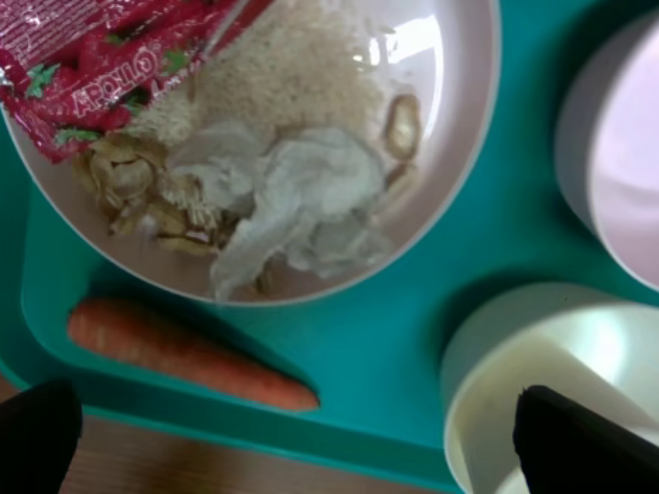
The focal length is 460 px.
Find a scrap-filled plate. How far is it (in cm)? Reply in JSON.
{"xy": [425, 28], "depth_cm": 17.6}
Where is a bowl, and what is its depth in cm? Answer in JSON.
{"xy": [654, 133], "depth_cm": 19.2}
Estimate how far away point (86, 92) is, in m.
0.15
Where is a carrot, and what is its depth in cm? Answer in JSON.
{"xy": [117, 329], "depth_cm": 20.0}
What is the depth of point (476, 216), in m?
0.21
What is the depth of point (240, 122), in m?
0.18
